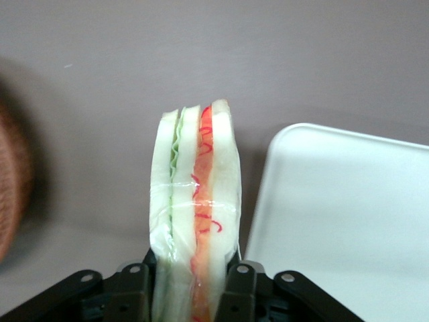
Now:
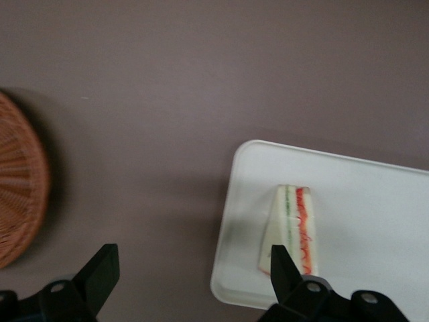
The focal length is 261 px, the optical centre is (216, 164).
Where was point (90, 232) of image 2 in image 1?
[83, 238]
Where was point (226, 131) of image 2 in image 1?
[258, 110]
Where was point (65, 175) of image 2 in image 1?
[49, 167]
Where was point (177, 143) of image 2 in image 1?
hidden
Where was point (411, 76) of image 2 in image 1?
out of view
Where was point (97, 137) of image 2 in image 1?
[87, 119]
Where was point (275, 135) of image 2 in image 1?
[326, 116]
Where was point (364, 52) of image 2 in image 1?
out of view
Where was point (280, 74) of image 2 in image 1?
[339, 26]
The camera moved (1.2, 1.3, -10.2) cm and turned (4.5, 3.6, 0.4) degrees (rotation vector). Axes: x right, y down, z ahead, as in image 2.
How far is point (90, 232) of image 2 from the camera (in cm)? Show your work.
Same point in image 1: (83, 238)
Lens distortion: small
With the camera's turn undone = (83, 238) rotated by (-4.5, -3.6, -0.4) degrees = (58, 265)
Shift in y = 265 − 232 = 33 px
Pixels from centre = 265 − 164 = 101 px
Depth = (focal length × move down − pixels from centre × move ahead) ÷ shift = (261 × 1.3 − 101 × (-10.2)) ÷ 33 = (339.3 − (-1030.2)) ÷ 33 = 1369.5 ÷ 33 = 41.5 cm
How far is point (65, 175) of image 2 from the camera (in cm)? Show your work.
Same point in image 1: (49, 167)
Lens distortion: small
With the camera's turn undone = (49, 167) rotated by (-4.5, -3.6, -0.4) degrees = (24, 189)
Shift in x = 24 − 65 = -41 px
Pixels from centre = 24 − 216 = -192 px
Depth = (focal length × move right − pixels from centre × move ahead) ÷ shift = (261 × 1.2 − (-192) × (-10.2)) ÷ (-41) = (313.2 − 1958.4) ÷ (-41) = -1645.2 ÷ (-41) = 40.1 cm
